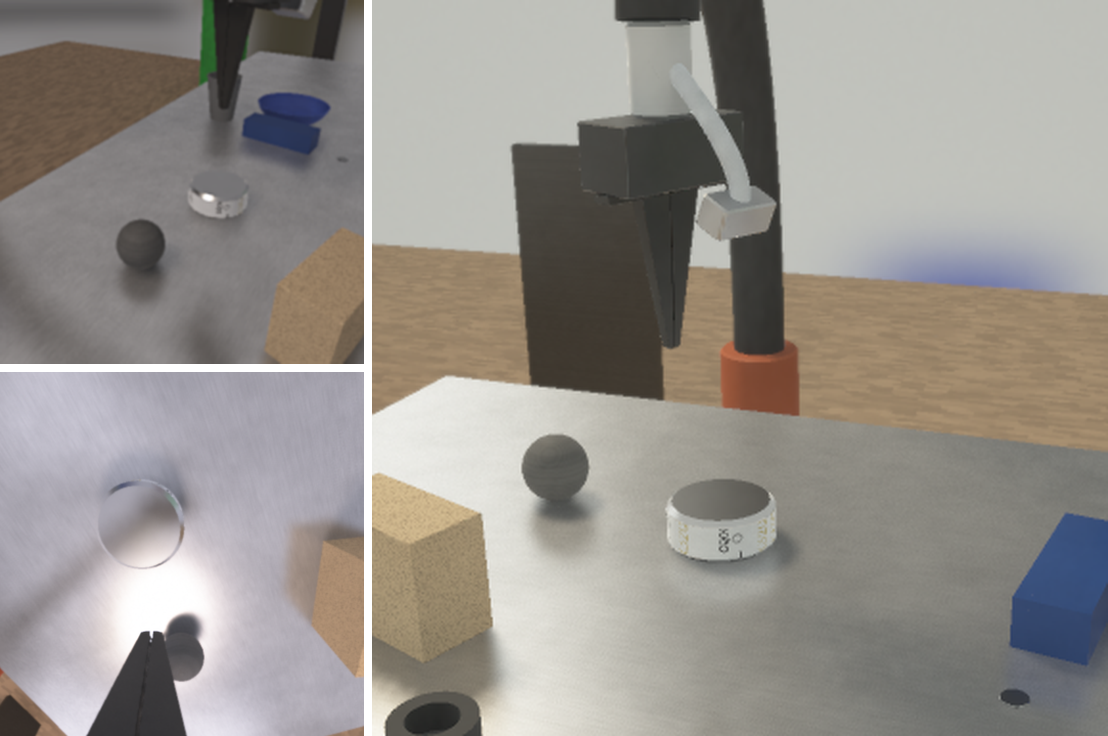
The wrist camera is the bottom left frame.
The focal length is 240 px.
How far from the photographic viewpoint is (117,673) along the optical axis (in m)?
0.33

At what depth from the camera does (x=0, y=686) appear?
1542mm

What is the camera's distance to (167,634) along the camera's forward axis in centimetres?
30.9

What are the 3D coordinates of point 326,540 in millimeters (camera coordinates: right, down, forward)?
(160, -12, 269)

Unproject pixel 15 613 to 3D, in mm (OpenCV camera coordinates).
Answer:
(-209, 77, 295)

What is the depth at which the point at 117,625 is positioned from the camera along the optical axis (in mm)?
303

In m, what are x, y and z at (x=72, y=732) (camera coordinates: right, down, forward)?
(-0.181, 0.296, 0.370)

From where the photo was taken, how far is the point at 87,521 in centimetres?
26.0

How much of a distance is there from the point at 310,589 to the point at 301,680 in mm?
152

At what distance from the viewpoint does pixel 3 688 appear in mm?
1548

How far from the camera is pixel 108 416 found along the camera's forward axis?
0.754 feet

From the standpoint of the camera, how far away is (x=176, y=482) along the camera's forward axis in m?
0.25

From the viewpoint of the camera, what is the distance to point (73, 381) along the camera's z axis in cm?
22.1
